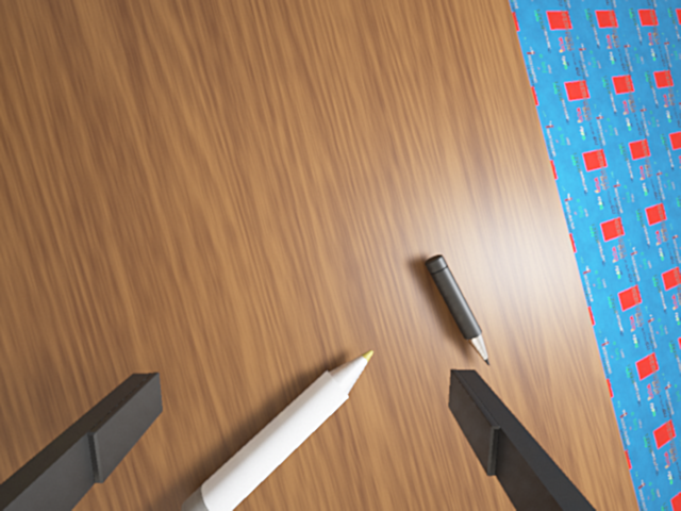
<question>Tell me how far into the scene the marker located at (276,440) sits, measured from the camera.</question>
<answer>0.162 m.</answer>
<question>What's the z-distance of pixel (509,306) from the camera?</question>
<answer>0.235 m.</answer>
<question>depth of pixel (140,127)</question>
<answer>0.169 m.</answer>
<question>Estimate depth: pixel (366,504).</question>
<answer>0.193 m.</answer>
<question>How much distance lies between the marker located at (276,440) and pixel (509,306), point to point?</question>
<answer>0.187 m.</answer>
